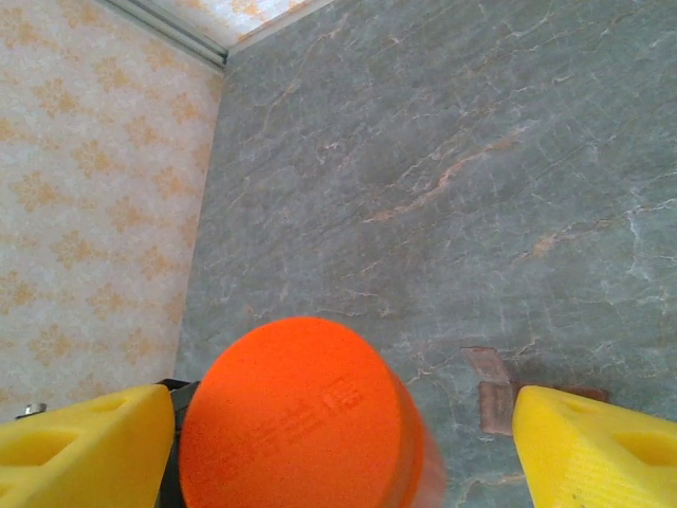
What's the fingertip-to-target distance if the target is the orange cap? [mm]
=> 14mm
